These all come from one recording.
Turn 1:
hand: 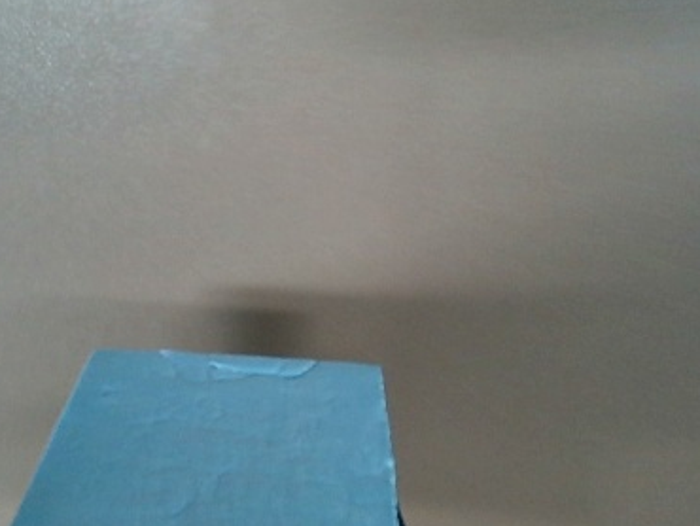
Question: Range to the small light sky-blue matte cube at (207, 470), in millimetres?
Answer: 123

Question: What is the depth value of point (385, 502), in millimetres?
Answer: 123

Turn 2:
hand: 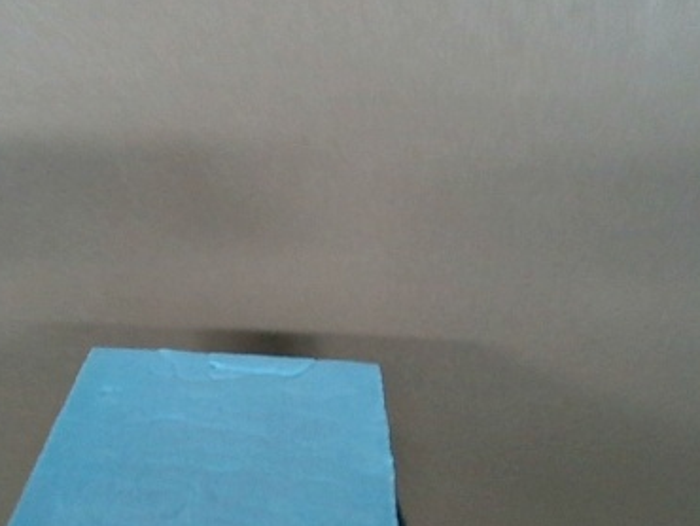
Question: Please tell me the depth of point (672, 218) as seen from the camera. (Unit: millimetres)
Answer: 179

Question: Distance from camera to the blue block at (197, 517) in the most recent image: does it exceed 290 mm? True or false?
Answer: false

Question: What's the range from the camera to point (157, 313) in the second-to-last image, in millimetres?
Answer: 194

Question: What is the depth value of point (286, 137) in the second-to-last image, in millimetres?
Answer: 176

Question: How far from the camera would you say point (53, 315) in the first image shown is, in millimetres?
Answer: 196

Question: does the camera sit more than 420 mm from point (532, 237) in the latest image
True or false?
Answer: false

